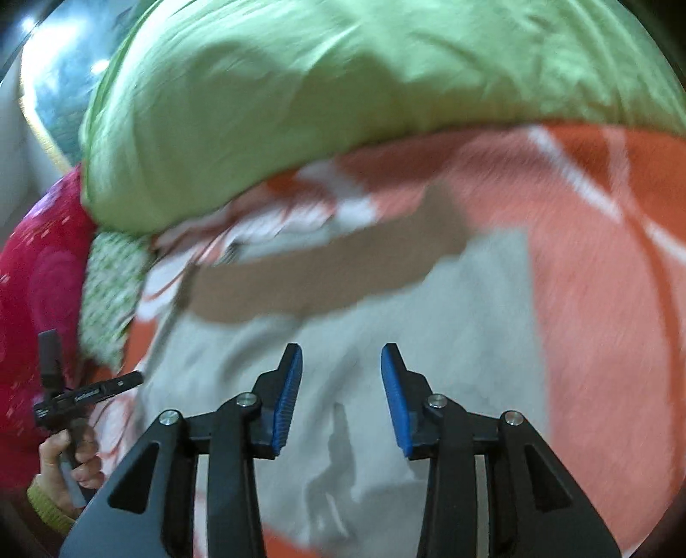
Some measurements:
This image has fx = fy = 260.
Along the camera's viewing axis, the spot at <453, 124> is 19.1cm out.
The estimated depth of the spot at <330, 386> from the camera is 18.8cm.
The z-distance from the camera to the spot at <240, 423> is 6.6cm.
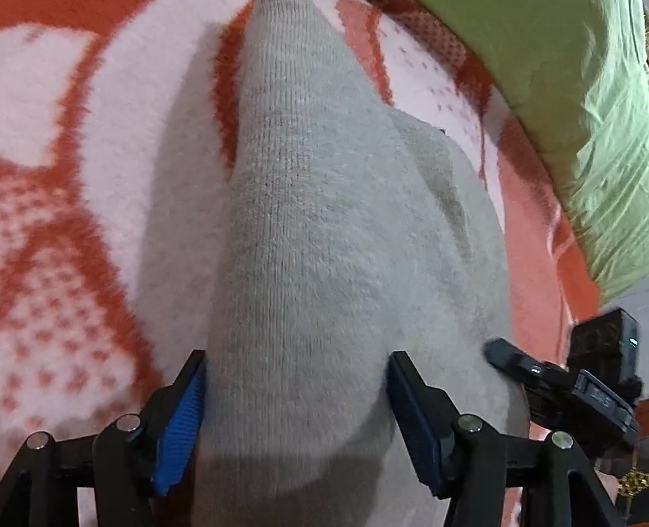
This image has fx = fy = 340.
Along the camera's viewing axis, the spot at <463, 72> is 33.2cm out.
The estimated depth of the spot at <378, 135> from the camera is 15.4cm.
The z-distance from the camera to the spot at <444, 221> is 19.6cm.
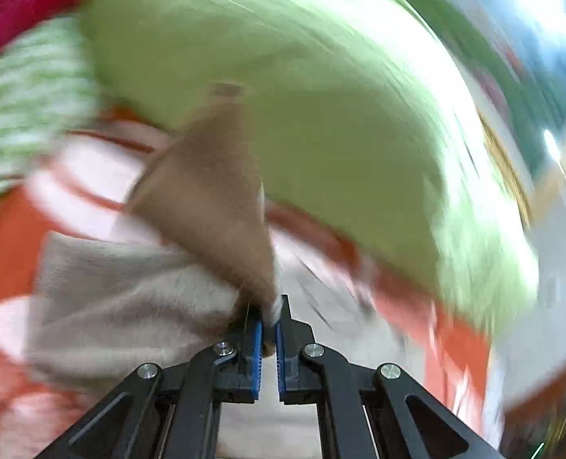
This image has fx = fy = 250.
Along the camera's viewing axis, the spot at <153, 127> is 33.2cm out.
The estimated depth of the spot at <308, 199> from the camera is 38.6cm.
The z-distance from the camera to the spot at <283, 179> is 37.0cm.
